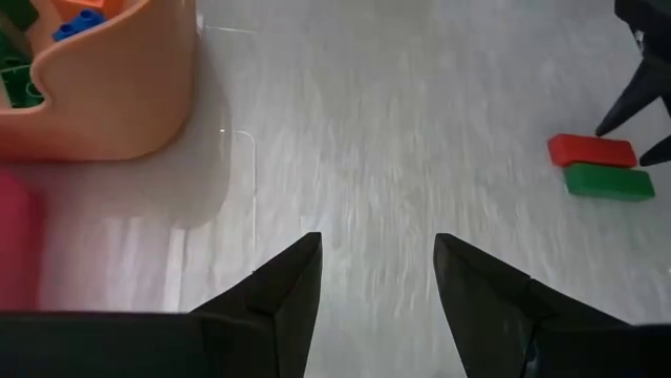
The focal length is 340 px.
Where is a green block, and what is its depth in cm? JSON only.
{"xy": [602, 182], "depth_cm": 28.1}
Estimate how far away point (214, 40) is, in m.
0.265
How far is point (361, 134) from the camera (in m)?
0.264
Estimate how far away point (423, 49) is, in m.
0.308
